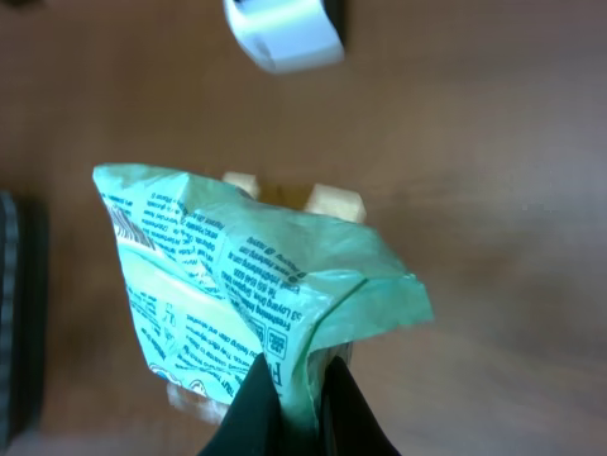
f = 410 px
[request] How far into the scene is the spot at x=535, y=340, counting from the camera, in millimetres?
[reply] It's roughly 274 millimetres from the lens.
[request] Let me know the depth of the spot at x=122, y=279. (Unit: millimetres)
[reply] Roughly 503 millimetres.
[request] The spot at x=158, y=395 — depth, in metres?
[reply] Maybe 0.459 metres.
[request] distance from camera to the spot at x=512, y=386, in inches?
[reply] Approximately 11.0 inches.
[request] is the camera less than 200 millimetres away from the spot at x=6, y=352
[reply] no
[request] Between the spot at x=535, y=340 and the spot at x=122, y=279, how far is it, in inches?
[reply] Just about 17.4 inches.
